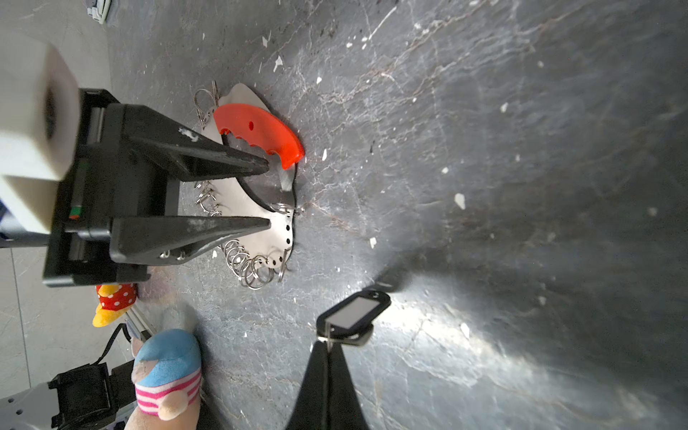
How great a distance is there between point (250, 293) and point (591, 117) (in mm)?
244

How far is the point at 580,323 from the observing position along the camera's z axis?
0.288 ft

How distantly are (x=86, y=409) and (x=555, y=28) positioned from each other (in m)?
0.604

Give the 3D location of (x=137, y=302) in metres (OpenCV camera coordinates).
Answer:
(-0.435, 0.186, 0.549)

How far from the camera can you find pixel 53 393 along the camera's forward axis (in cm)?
33.8

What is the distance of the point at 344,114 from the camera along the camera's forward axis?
0.478ft

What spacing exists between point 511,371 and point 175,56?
415 millimetres

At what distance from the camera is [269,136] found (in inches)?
7.22

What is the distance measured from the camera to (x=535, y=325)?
0.096 metres

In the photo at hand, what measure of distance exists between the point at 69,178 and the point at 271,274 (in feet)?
0.443

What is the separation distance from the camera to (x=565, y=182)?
0.087 meters

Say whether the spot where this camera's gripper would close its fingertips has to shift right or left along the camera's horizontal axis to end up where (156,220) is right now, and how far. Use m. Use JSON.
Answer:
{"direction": "left", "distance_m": 0.091}

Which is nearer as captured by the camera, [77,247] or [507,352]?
[507,352]

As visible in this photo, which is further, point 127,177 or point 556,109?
point 127,177

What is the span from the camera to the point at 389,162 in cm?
13.0

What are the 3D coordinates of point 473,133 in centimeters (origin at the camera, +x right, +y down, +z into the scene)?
(6.3, -3.3, 10.4)

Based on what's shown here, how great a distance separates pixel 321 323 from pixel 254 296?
5.49 inches

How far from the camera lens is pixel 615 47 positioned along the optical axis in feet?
0.255

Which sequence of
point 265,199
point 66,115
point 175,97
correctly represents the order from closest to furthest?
1. point 66,115
2. point 265,199
3. point 175,97

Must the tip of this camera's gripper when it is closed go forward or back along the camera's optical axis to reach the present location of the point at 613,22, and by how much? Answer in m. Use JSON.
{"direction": "back", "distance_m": 0.017}

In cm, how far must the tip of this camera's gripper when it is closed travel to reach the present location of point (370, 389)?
8.0

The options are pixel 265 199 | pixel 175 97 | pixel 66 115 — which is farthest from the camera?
pixel 175 97

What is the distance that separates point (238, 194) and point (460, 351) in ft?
0.666

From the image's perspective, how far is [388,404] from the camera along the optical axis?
0.467 ft

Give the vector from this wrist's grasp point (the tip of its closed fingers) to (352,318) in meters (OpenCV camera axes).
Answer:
(0.012, -0.006, 0.016)

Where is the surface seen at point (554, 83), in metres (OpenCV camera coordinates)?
(0.082, -0.045, 0.087)
